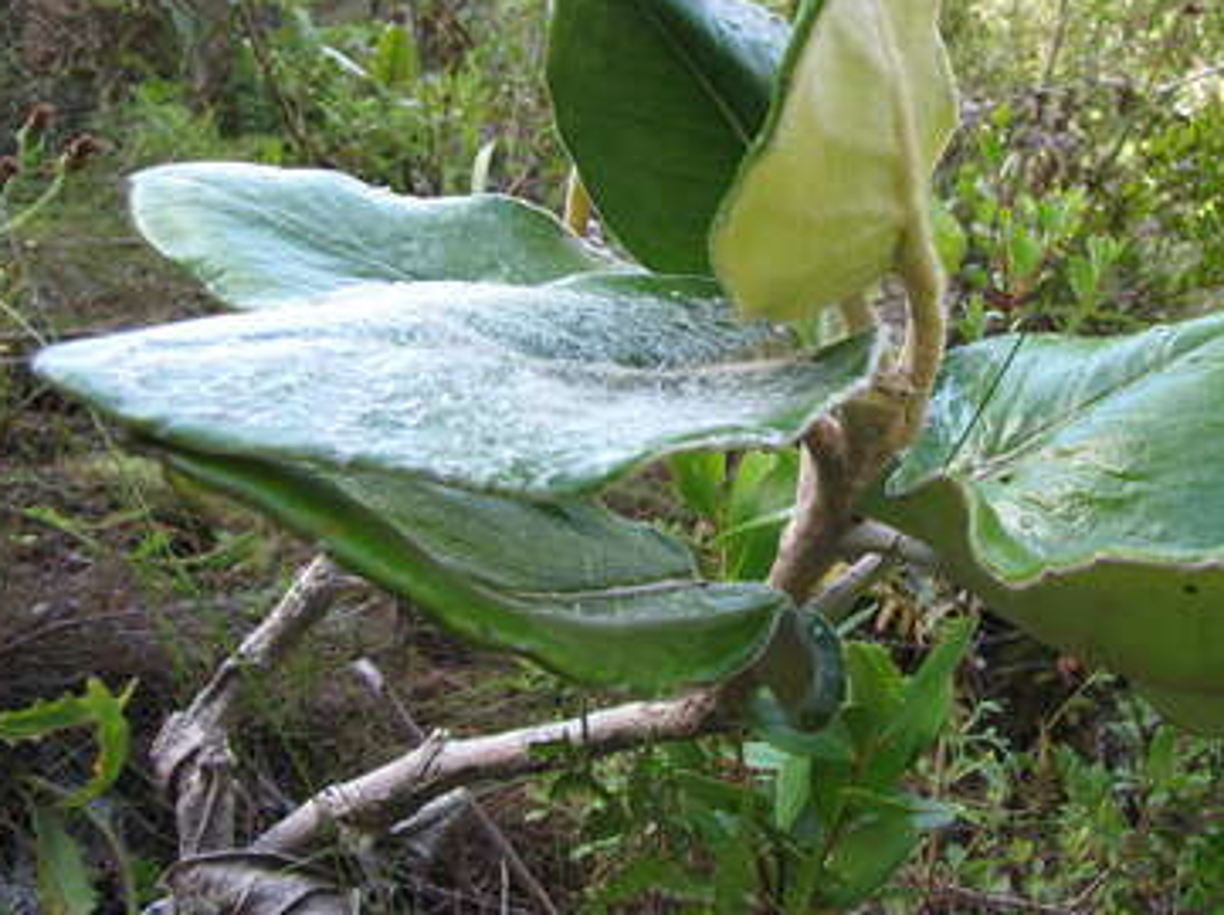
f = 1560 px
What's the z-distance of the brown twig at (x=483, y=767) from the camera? Approx. 35.3 centimetres.
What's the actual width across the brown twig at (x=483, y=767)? Approx. 1.0 centimetres.
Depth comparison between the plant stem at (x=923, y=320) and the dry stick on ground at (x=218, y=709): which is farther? The dry stick on ground.
